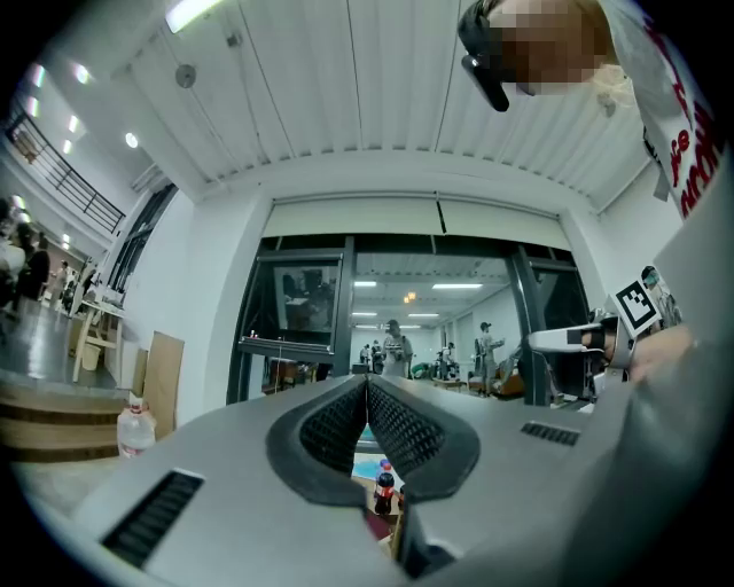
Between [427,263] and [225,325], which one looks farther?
[427,263]

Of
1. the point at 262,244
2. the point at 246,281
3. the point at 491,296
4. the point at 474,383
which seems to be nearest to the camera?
the point at 246,281

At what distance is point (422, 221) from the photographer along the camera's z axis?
1491 mm

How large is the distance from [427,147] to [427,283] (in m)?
3.17

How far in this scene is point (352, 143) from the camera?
141.8cm

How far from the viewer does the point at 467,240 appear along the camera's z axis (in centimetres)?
174.9

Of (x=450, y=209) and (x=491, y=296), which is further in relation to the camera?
(x=491, y=296)

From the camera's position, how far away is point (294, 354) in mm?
1214

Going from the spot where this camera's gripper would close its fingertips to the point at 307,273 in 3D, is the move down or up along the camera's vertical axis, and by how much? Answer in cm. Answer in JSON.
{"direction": "up", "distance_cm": 19.7}

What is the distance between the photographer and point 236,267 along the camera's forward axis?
128.1 cm

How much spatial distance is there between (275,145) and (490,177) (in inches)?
87.68

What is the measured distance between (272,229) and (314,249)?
0.54 meters

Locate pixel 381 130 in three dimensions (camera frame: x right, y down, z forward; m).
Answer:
(0.153, -1.492, 1.278)

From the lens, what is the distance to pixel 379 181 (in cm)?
151.9

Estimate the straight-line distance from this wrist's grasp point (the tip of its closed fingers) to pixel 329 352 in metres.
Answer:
1.19

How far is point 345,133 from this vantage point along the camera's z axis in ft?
4.31

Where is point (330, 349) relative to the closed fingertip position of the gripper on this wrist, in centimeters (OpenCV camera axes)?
(-25.6, 38.4, 109.6)

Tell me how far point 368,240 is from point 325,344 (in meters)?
1.13

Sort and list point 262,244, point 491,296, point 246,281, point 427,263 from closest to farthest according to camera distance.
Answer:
point 246,281, point 262,244, point 427,263, point 491,296

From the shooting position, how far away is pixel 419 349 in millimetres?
6062

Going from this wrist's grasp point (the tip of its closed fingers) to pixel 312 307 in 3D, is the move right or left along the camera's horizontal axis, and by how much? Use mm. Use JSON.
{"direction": "left", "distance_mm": 457}

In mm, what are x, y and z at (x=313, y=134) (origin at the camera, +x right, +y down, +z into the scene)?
(-495, -1495, 1304)

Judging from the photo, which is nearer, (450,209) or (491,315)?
(450,209)

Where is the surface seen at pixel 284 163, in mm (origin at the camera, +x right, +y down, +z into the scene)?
(-865, -1364, 1533)

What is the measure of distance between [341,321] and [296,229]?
3.235 feet

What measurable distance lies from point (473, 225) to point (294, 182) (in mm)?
1821

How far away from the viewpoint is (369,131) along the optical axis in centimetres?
129.4
